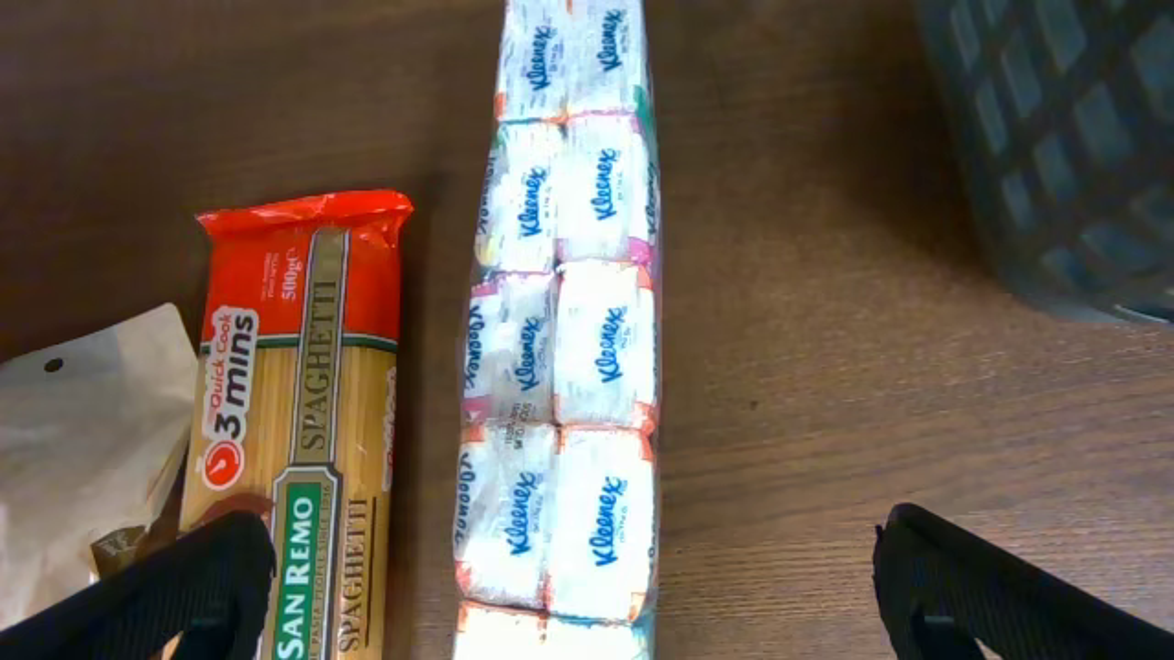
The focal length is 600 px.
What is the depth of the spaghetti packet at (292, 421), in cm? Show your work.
Actual size ~ 8.0 cm
Opposite edges: (194, 416), (392, 428)
Apparent size = sqrt((392 - 194)**2 + (428 - 416)**2) = 198 px
Depth = focal length * actual size / apparent size = 600 * 8.0 / 198 = 24.2 cm
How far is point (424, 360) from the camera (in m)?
0.265
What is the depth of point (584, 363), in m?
0.186
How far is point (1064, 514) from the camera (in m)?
0.214
